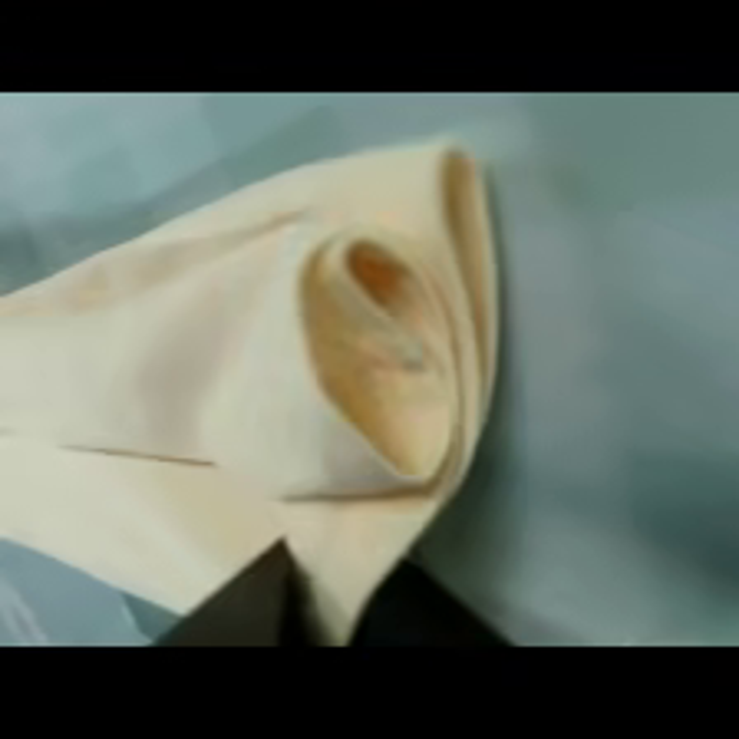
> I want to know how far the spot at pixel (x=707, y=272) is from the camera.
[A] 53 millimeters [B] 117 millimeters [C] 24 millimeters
B
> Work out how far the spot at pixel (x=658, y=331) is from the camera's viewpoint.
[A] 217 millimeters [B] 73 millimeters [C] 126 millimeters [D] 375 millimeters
C
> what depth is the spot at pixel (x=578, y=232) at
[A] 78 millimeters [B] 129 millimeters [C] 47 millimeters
B
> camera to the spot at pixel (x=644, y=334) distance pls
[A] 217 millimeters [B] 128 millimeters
B
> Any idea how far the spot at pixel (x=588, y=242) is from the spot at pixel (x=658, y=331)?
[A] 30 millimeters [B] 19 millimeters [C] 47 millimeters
B
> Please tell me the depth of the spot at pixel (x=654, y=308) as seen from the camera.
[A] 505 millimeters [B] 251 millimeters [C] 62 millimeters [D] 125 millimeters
D
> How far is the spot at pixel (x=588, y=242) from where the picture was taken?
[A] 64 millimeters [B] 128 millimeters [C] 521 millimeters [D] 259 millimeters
B
